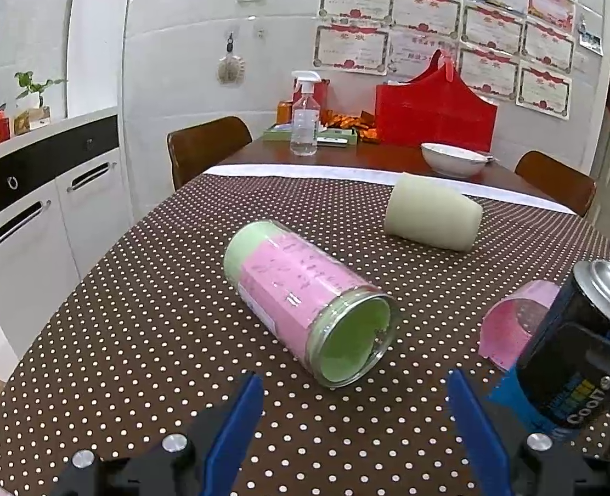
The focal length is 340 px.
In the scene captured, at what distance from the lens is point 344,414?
0.188 metres

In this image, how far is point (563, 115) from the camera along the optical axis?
1090 mm

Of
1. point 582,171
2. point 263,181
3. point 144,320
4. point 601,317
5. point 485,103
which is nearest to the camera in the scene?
point 601,317

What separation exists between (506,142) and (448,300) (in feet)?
4.095

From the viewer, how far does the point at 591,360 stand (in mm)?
89

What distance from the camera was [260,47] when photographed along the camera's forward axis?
44.93 inches

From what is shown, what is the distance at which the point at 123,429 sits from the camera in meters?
0.167

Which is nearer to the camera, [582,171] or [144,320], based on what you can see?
[144,320]

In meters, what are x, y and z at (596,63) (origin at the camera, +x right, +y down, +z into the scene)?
(1.258, -0.921, 0.933)

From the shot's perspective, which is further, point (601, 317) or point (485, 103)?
point (485, 103)

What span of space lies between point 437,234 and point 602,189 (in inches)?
93.62

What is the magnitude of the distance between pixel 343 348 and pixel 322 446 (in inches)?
2.58

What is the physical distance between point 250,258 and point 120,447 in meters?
0.157

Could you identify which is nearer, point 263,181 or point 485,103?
point 263,181

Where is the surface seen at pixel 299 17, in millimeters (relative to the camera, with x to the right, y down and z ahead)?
(-57, -883, 1077)

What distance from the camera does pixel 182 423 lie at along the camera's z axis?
177 mm

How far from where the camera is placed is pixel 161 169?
139.2 cm

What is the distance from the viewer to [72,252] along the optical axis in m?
1.065

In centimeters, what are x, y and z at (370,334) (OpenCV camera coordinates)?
(4.3, 5.7, 21.7)

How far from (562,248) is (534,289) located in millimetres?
308

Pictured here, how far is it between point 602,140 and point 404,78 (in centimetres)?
177.3

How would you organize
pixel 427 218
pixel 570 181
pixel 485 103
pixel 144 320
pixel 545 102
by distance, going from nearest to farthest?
pixel 144 320 < pixel 427 218 < pixel 570 181 < pixel 485 103 < pixel 545 102

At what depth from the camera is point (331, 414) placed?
0.617 ft
